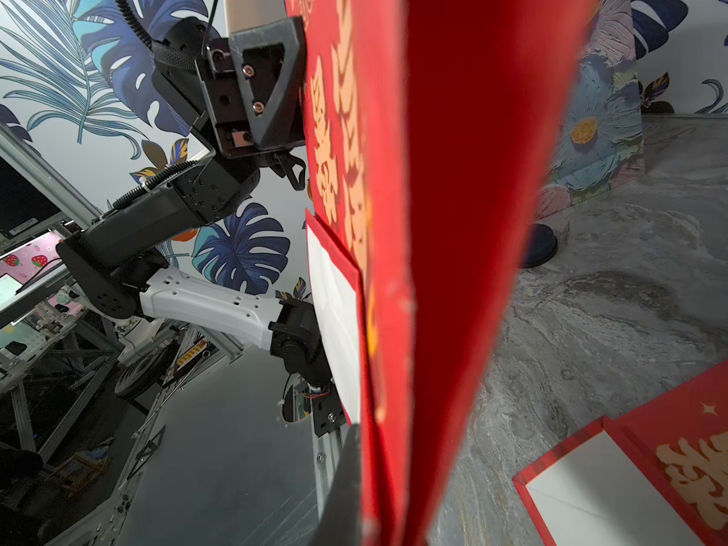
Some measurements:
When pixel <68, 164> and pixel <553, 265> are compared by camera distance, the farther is pixel <68, 164>.
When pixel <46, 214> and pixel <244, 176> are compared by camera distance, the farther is pixel <46, 214>.
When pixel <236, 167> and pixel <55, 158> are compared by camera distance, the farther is pixel <55, 158>.
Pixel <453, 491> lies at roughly 32.9cm from the camera.
